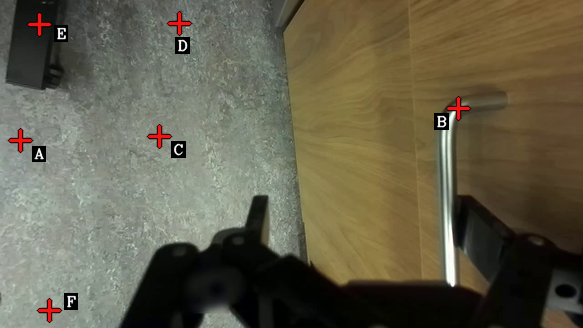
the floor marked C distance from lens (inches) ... 32
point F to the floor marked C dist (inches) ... 20
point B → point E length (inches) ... 33
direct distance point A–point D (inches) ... 18
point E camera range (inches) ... 27
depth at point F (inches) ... 33
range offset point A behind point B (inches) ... 24
